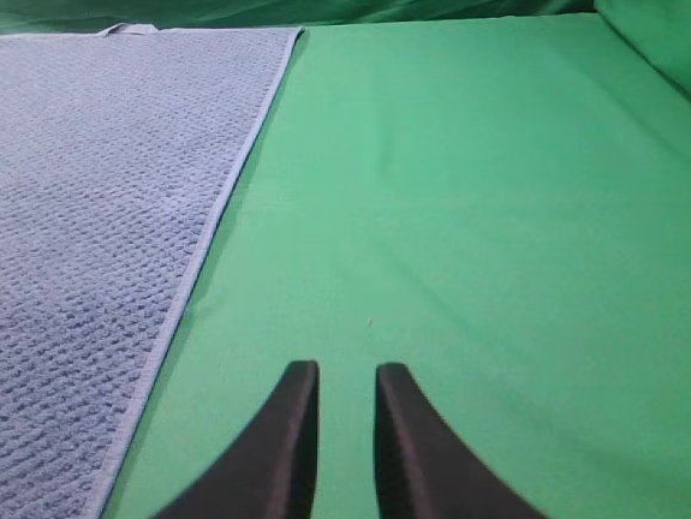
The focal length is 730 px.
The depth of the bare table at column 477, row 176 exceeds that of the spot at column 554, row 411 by 0.151 meters.
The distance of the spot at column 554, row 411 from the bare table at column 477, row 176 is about 0.190 meters.
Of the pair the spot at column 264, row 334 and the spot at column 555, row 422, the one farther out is the spot at column 264, row 334.
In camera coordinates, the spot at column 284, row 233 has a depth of 0.415 meters.
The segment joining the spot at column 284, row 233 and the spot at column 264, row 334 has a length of 0.082 meters.
